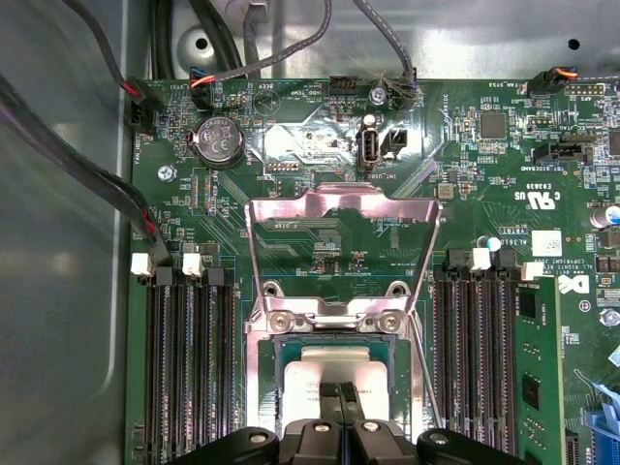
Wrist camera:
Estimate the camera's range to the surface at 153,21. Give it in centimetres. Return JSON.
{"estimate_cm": 18.9}
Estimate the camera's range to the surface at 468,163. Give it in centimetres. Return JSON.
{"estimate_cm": 17.1}
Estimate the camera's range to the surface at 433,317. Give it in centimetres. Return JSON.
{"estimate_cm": 16.4}
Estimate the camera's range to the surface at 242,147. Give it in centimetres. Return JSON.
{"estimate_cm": 16.8}
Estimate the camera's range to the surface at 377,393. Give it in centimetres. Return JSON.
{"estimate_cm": 15.6}
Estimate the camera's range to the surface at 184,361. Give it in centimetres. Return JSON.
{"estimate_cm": 16.3}
